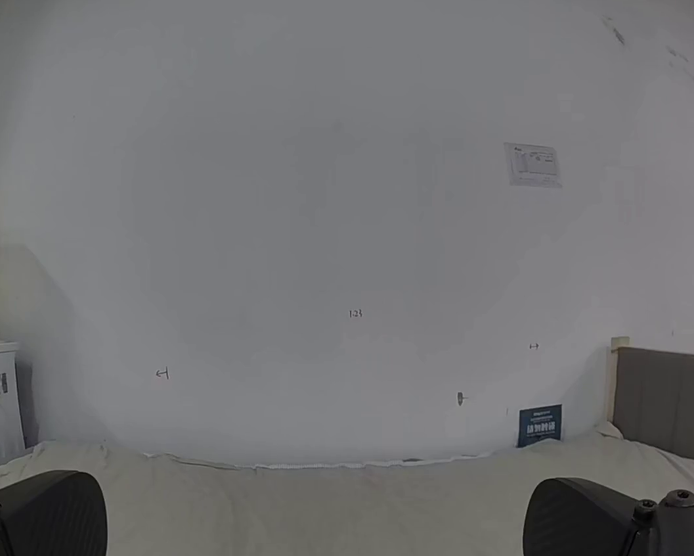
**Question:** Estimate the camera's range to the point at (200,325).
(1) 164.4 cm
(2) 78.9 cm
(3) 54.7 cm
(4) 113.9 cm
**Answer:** (4) 113.9 cm

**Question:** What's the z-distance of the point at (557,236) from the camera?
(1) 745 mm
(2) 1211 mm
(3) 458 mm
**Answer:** (2) 1211 mm

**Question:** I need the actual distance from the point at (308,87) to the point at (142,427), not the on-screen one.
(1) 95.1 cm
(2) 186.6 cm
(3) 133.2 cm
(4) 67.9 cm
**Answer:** (3) 133.2 cm

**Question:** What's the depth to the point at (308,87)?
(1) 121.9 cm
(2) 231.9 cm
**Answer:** (1) 121.9 cm

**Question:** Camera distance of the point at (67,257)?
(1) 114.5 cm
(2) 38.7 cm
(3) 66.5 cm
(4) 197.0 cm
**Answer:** (1) 114.5 cm

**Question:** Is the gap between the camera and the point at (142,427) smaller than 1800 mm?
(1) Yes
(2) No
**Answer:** (1) Yes

